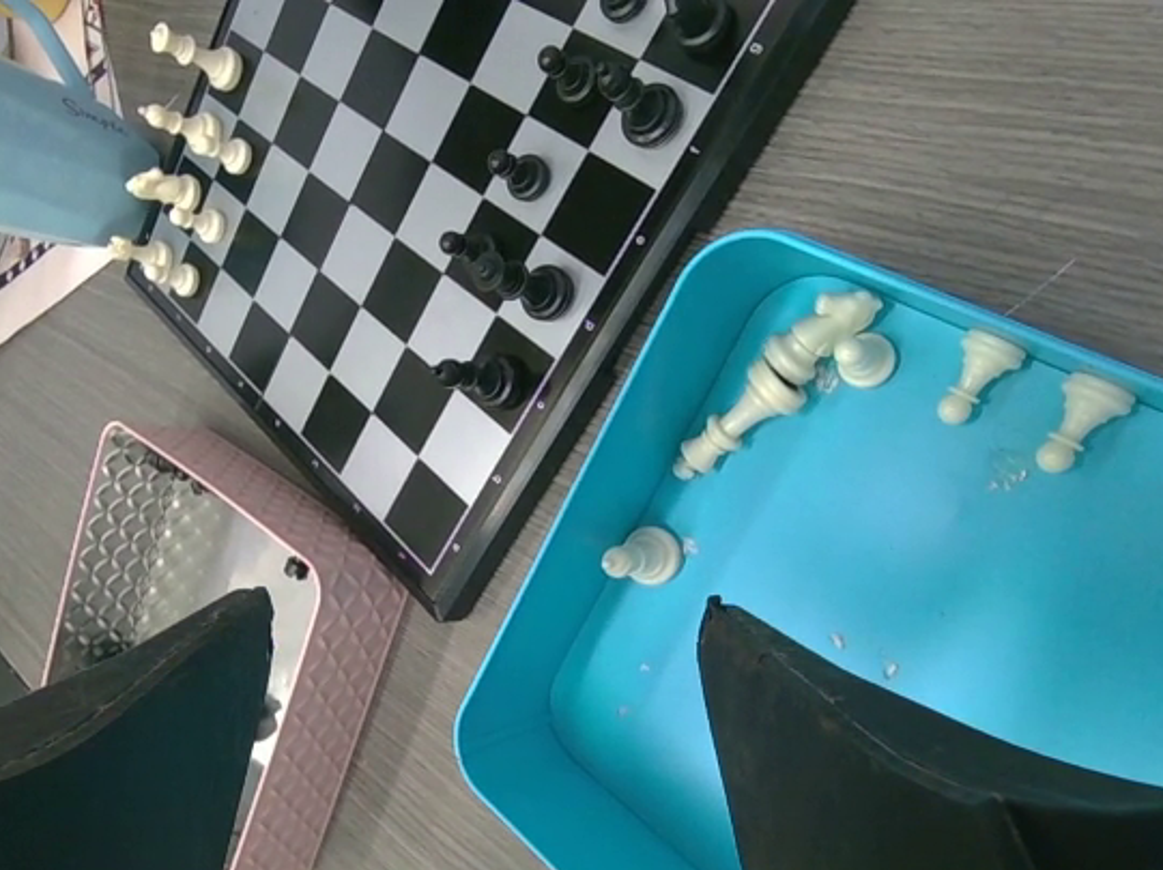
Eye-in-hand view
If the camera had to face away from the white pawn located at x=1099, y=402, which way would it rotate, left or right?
left
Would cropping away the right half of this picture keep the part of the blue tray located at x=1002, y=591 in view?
no
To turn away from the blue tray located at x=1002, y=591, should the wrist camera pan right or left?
left
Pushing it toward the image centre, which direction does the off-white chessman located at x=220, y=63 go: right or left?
right
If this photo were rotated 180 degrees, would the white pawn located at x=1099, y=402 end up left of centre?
yes
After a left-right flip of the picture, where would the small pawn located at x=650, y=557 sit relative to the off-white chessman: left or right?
left
